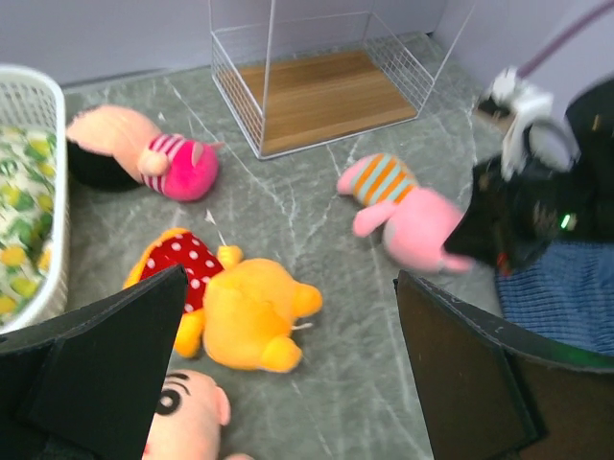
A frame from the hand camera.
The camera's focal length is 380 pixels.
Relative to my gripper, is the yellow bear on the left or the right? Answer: left
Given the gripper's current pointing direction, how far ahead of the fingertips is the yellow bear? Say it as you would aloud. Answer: nine centimetres
